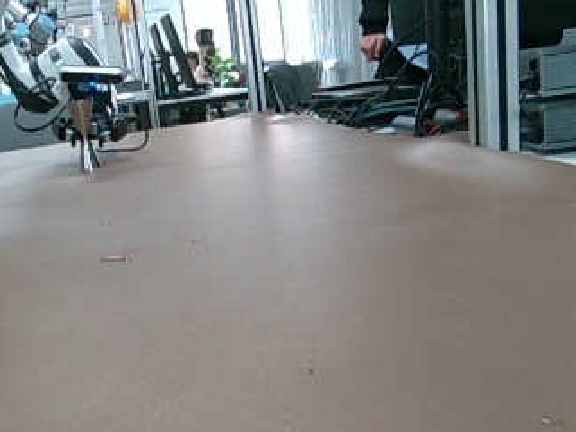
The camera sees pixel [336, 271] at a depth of 18.6 inches.
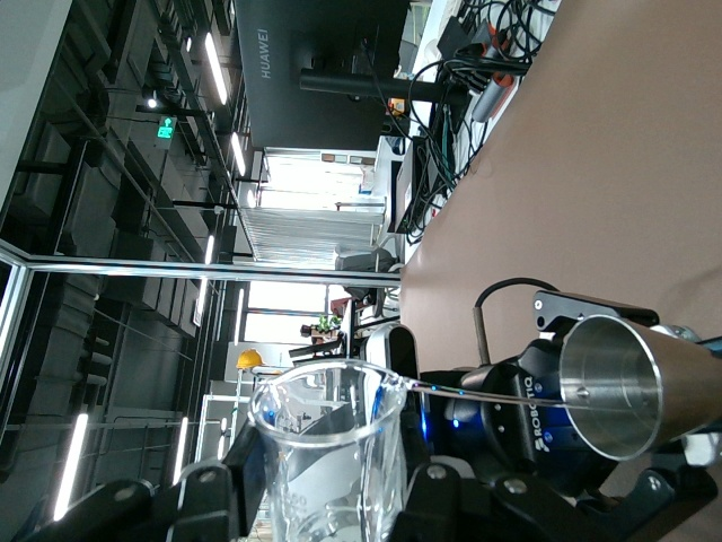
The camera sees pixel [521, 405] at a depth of 9.9 inches.
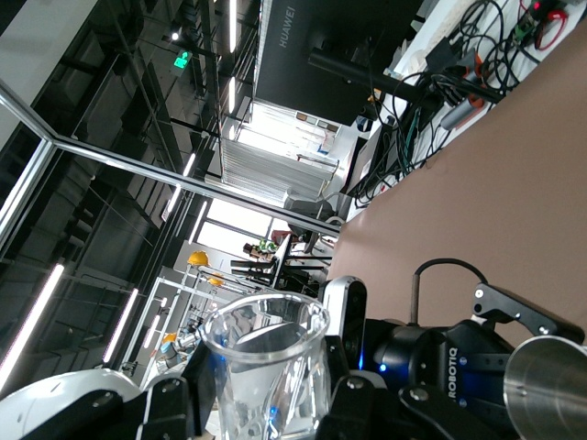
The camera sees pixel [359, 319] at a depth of 10.5 inches.
